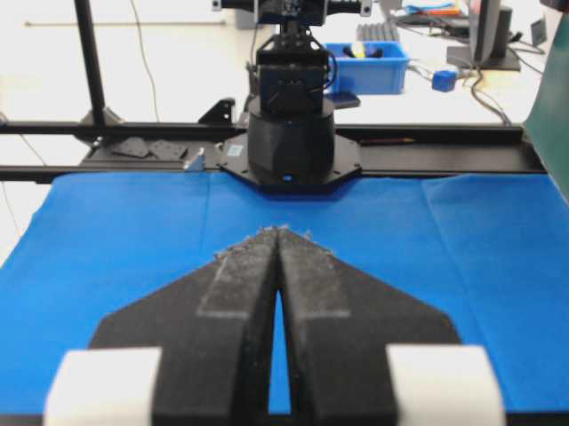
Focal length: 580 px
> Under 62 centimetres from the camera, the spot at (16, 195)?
Nope
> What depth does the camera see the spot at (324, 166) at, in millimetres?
788 millimetres
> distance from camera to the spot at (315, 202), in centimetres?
75.9 centimetres
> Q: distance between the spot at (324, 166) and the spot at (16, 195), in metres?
0.432 metres
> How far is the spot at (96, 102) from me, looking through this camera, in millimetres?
915 millimetres
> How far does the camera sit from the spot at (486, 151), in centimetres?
91.7 centimetres
